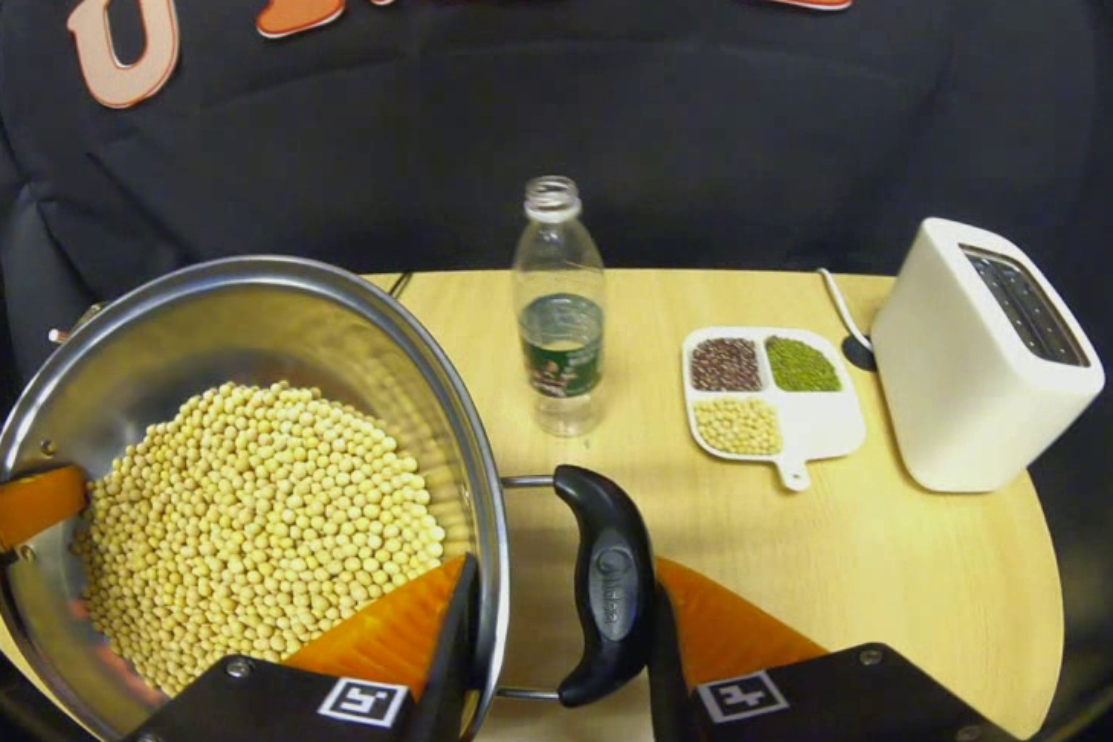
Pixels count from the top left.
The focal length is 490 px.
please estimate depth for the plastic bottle About 0.265 metres
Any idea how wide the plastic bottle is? About 0.052 metres
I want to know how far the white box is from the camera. About 0.270 metres
